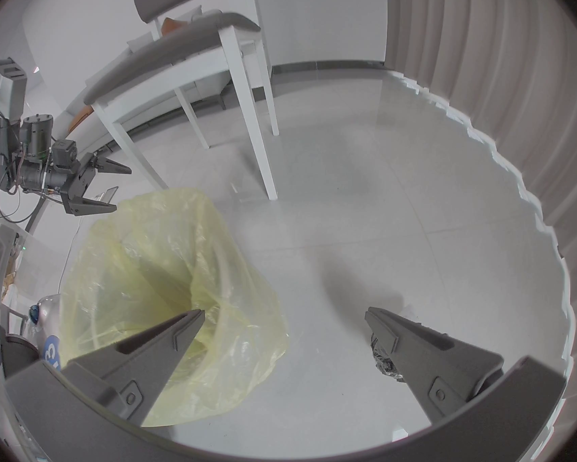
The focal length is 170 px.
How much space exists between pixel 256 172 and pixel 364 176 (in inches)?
14.05

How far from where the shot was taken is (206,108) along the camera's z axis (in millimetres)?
1068

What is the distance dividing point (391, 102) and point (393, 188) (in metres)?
0.760

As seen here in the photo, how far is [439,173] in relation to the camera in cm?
48.5

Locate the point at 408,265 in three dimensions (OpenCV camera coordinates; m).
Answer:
(0.280, 0.081, 0.362)

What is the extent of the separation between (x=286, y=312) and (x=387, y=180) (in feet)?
1.556

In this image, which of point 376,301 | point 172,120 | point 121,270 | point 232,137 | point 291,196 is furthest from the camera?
point 172,120

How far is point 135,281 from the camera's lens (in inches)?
7.72

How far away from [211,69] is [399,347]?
39.9 cm

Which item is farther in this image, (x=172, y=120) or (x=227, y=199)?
(x=172, y=120)

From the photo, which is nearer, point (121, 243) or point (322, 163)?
point (121, 243)

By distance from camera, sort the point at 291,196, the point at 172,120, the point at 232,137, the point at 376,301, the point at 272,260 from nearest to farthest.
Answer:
the point at 376,301, the point at 272,260, the point at 291,196, the point at 232,137, the point at 172,120

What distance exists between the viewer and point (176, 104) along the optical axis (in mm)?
866

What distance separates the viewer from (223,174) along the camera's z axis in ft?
1.986

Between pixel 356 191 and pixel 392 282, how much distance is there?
26.8 cm

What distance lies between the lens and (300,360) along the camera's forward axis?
300mm

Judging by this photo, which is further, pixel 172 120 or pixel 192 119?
pixel 172 120

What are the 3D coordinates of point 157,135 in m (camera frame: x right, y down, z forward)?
(-0.961, -0.699, 0.994)

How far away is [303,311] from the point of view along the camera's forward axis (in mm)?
350

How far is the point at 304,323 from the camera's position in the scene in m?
0.338

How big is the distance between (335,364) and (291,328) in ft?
0.373

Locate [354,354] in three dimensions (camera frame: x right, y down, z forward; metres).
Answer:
(0.130, 0.242, 0.292)

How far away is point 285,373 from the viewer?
0.290m
